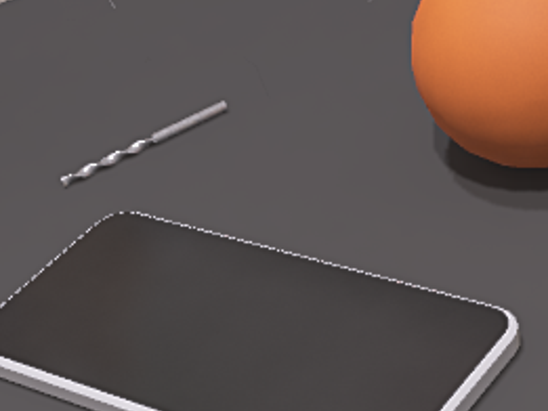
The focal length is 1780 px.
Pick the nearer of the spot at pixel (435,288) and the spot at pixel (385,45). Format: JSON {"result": "spot at pixel (435,288)"}
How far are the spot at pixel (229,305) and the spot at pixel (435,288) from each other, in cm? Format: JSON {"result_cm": 6.0}
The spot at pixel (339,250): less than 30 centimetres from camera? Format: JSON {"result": false}
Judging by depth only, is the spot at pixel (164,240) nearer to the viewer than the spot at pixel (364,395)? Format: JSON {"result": false}
